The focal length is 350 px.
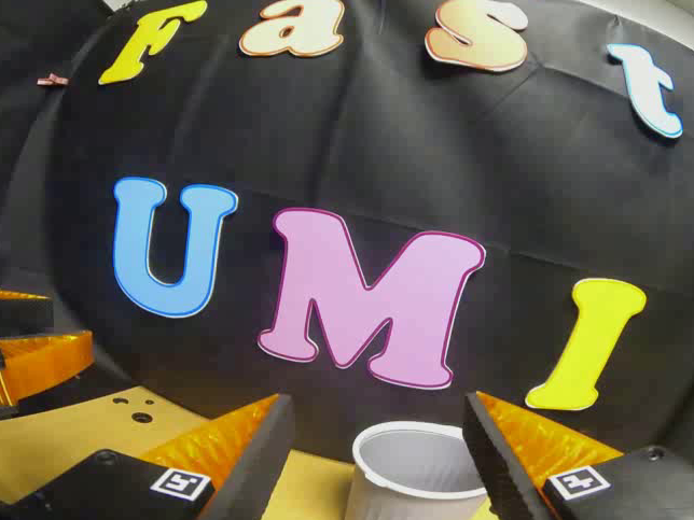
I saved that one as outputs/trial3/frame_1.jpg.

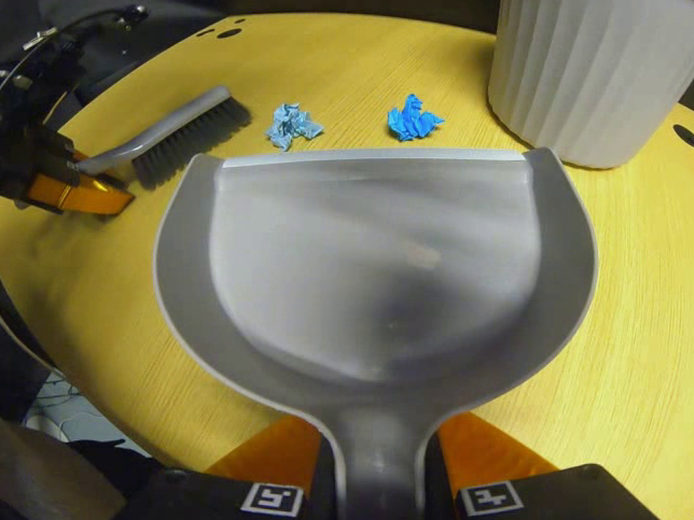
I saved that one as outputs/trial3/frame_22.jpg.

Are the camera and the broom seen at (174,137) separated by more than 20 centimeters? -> Yes.
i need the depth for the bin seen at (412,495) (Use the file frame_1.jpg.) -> 30.2 centimeters.
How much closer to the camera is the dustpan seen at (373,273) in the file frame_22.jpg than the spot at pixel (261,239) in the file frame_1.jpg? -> 49.0 centimeters.
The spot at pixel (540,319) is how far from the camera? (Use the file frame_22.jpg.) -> 13.6 centimeters.
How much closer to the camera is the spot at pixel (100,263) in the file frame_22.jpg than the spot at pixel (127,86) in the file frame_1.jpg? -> 42.4 centimeters.
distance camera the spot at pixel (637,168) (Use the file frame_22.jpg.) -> 30.3 centimeters.
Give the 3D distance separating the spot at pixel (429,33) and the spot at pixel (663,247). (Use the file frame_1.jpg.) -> 71.1 centimeters.
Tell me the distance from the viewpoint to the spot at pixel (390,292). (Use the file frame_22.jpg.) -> 17.0 centimeters.
